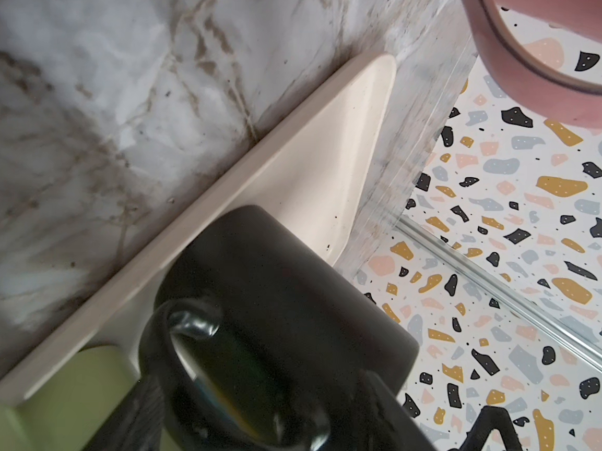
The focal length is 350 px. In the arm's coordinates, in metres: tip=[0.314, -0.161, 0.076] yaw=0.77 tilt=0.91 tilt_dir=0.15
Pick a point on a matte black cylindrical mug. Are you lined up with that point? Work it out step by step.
Matte black cylindrical mug: at (278, 331)
Where the gripper would land if lowered straight down: (113, 237)
Offset right in the image ~ 0.024 m
Offset up in the image ~ -0.029 m
Image right, in the arm's axes = (cos(yaw), sin(yaw)) = (cos(0.77), sin(0.77)) = (0.718, 0.696)
Image up, in the arm's axes = (-sin(yaw), cos(yaw)) = (-0.696, 0.718)
Move = offset right * image right + offset up * image up = 0.024 * (0.718, 0.696) + (-0.029) * (-0.696, 0.718) = (0.037, -0.004) m
New position = tip + move = (0.314, -0.161) + (0.037, -0.004) = (0.351, -0.165) m
Distance to move = sqrt(0.037**2 + (-0.004)**2) = 0.037 m
Lined up (within 0.02 m)? 0.037 >= 0.02, so no
